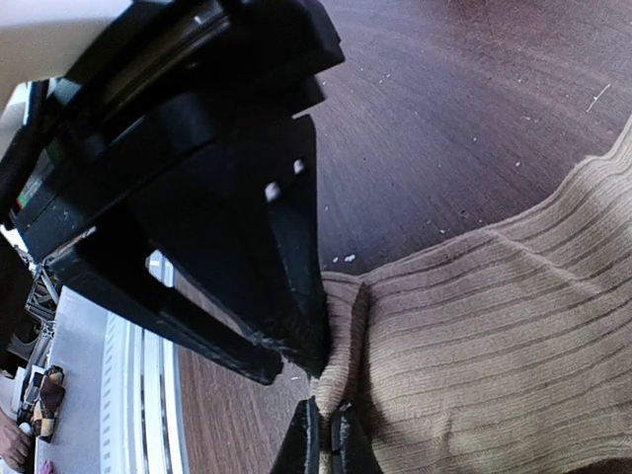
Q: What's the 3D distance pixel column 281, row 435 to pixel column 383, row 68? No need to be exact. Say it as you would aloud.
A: eight inches
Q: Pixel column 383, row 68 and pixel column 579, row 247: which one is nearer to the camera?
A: pixel column 579, row 247
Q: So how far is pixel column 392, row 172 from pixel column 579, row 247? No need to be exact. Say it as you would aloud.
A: three inches
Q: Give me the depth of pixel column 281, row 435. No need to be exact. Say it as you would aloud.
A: four inches
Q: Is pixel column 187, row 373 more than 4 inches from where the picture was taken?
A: yep
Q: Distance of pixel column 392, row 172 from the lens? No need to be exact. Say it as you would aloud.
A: five inches
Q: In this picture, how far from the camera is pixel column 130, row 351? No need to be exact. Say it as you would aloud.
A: nine inches
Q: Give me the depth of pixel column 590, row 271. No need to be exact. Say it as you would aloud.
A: three inches
